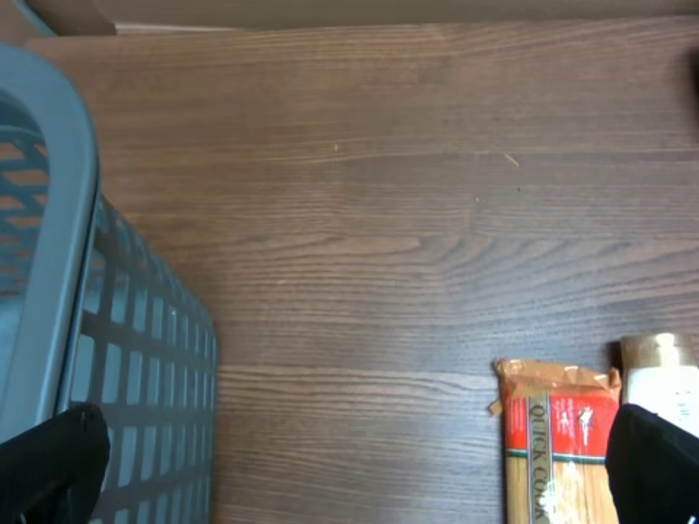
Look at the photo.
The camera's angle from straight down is 19°.
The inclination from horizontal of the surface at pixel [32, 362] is 4°.
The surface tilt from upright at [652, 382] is 56°.
